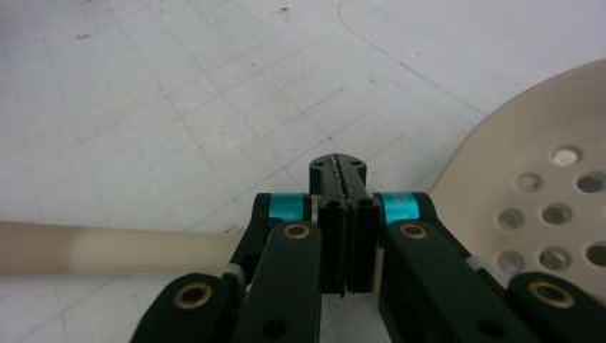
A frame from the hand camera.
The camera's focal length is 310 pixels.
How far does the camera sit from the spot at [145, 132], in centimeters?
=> 15.1 cm.
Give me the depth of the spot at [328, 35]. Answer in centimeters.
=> 17.5 cm.
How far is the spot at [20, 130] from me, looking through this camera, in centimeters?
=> 16.3 cm.
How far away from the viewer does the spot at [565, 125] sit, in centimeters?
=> 8.3 cm.
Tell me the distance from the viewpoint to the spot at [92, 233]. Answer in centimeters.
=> 9.9 cm.
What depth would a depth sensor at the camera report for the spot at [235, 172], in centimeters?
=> 13.1 cm.
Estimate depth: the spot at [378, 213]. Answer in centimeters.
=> 7.3 cm.
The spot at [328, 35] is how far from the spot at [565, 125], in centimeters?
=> 12.6 cm.
